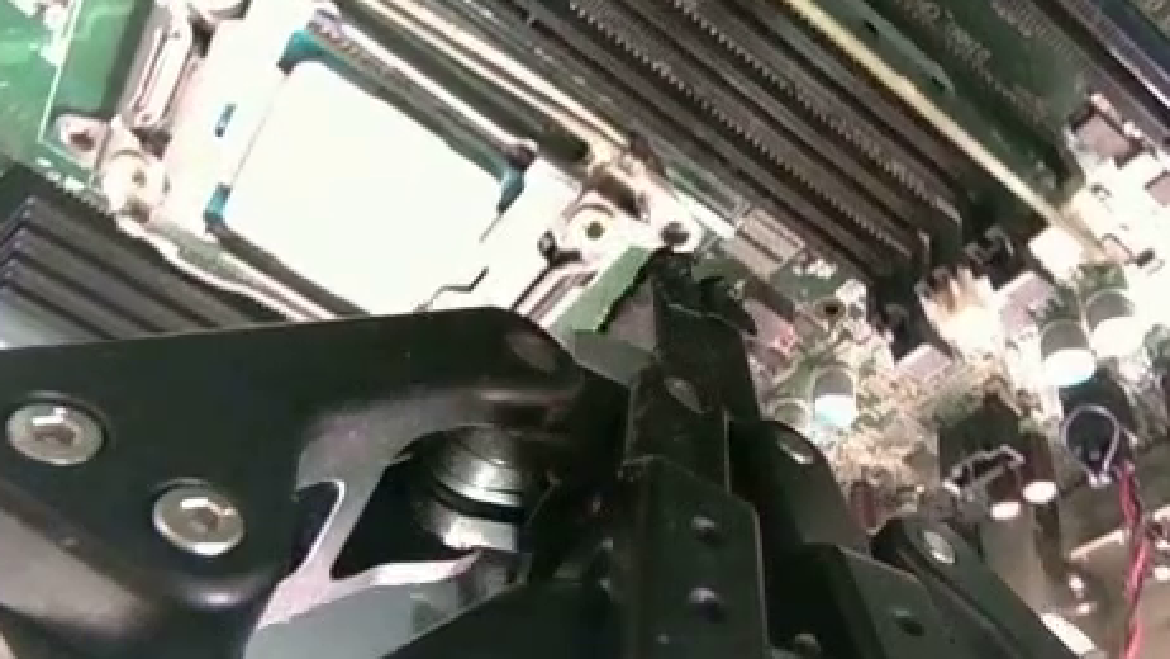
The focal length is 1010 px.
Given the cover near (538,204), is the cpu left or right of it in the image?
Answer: Left
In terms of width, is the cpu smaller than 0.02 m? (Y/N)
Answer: N
